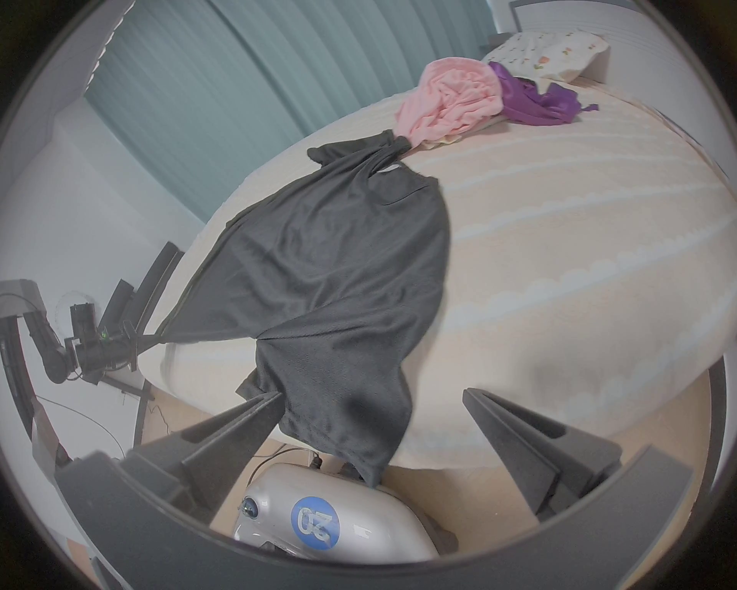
range to the surface at (376, 421) (mm): 110
measured depth of the surface at (248, 169) (mm): 1489
camera range to the surface at (383, 192) (mm): 240
